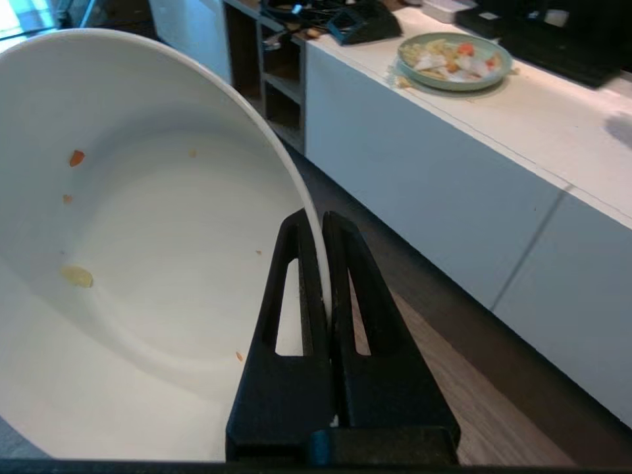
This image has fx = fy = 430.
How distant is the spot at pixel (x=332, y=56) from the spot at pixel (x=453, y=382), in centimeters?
approx. 66.5 cm
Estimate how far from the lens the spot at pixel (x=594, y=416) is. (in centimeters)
approx. 78.8 cm
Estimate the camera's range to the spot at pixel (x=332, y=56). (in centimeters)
approx. 82.9 cm
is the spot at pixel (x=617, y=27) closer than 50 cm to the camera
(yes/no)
no
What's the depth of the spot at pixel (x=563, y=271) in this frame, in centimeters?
approx. 63.3 cm
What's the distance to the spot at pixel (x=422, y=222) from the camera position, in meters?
approx. 0.835 m
